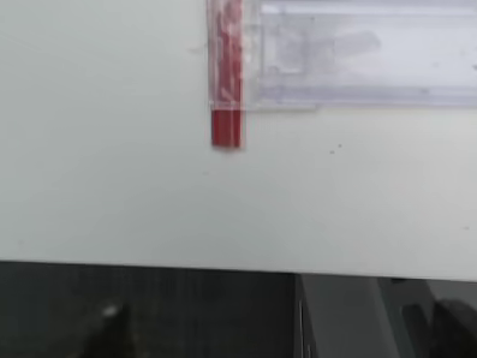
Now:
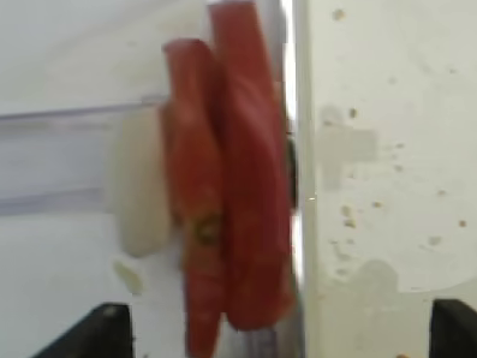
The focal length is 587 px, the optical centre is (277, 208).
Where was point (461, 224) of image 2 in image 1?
out of view
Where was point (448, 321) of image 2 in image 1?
on the gripper
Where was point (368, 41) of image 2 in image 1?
out of view
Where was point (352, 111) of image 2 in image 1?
out of view
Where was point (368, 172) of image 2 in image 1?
out of view
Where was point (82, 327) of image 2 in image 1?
on the gripper
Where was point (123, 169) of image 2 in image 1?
out of view
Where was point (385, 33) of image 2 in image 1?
out of view
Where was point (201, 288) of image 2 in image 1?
out of view
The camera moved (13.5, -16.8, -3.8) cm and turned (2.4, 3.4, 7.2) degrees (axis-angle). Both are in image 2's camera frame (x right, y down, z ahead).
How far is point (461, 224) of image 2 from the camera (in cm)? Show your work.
In image 1: out of view, so can't triangulate
Depth by eye ≈ 21.6 cm
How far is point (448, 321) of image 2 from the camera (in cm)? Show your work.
In image 1: it moves with the camera, so can't triangulate
Depth by eye ≈ 10.5 cm
